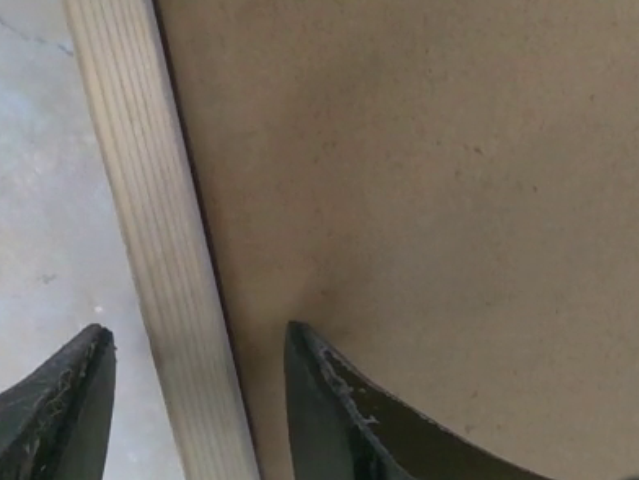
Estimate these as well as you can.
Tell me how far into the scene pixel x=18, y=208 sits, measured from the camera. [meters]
approx. 0.151 m
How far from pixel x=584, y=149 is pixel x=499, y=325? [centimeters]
approx. 4.2 cm
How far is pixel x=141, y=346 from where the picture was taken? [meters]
approx. 0.163 m
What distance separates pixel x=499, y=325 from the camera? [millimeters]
approx. 168 mm
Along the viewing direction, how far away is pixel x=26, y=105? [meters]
approx. 0.145 m
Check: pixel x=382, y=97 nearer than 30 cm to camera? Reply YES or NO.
YES
